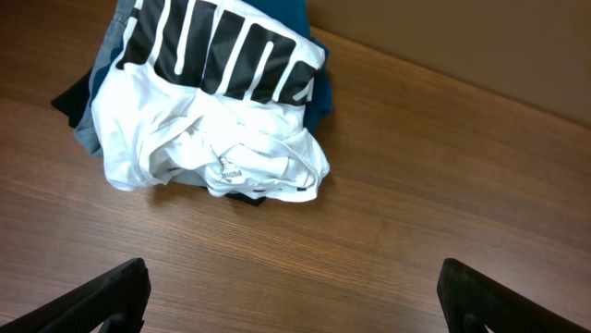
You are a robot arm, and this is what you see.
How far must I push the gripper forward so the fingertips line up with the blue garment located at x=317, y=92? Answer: In the pointing direction, the distance still to close between the jaws and the blue garment located at x=317, y=92 is 295 mm.
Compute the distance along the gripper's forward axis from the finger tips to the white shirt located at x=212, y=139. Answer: To be level with the white shirt located at x=212, y=139, the gripper must still advance 210 mm.
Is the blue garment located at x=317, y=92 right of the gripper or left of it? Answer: With the gripper as reference, the blue garment located at x=317, y=92 sits to the right.
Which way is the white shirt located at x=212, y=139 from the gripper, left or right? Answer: Compared with the jaws, the white shirt located at x=212, y=139 is off to the left.
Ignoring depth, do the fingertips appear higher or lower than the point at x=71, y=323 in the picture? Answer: The fingertips are higher in the picture.
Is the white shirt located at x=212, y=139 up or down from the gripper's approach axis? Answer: To aim directly at the white shirt located at x=212, y=139, the end effector must shift, in its own frame, down.
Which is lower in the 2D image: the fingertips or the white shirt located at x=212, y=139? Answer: The fingertips are lower in the 2D image.
